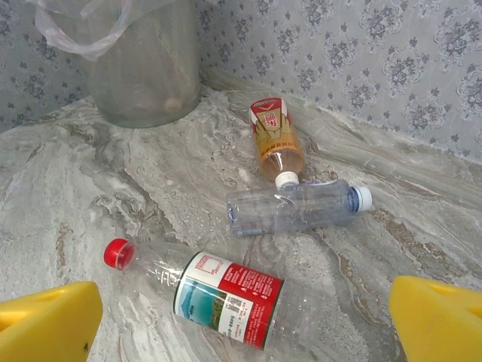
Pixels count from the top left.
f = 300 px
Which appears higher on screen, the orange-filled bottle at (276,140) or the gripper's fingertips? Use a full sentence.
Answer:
In the picture, the orange-filled bottle at (276,140) appears higher than the gripper's fingertips.
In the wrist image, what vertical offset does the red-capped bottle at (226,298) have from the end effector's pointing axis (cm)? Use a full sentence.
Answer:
The TCP, moving up or down in the tool frame to center on the red-capped bottle at (226,298), needs to go 13.3 centimeters down.
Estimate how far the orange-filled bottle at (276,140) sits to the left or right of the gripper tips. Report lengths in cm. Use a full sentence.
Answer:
Measured left/right from the fingertips, the orange-filled bottle at (276,140) sits 4.8 centimeters right.
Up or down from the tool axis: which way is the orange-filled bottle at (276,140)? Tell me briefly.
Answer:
You'd move down.
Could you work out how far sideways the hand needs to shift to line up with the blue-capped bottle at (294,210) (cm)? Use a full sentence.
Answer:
Lining my fingers up with the blue-capped bottle at (294,210) takes a sideways move of 6.3 centimeters right.
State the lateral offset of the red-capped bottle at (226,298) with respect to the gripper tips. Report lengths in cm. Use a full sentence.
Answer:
I need to move sideways to line up with the red-capped bottle at (226,298), and the move is 1.5 centimeters left.
